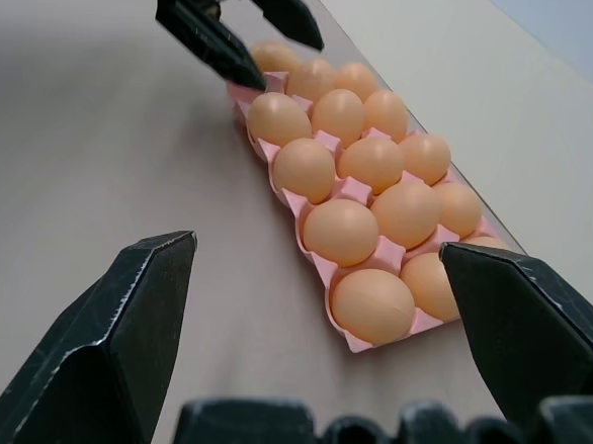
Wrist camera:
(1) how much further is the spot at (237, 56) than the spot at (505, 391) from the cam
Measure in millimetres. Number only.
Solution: 172
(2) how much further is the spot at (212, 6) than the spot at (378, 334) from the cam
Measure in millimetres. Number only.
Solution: 67
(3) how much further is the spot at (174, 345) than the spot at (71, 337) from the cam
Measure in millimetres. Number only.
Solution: 27
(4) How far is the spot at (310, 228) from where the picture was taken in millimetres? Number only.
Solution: 226
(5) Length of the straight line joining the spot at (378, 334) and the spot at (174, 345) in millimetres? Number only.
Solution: 132
